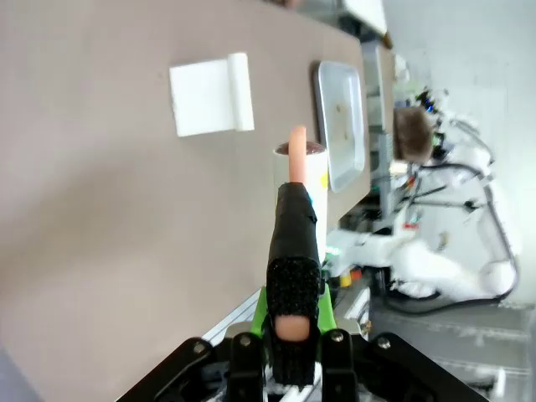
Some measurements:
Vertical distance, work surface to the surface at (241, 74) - 0.09 m.
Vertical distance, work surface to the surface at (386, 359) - 0.35 m.
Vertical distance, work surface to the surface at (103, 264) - 0.00 m.
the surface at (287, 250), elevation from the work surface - 0.30 m.
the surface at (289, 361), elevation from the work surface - 0.31 m.
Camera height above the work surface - 0.36 m.
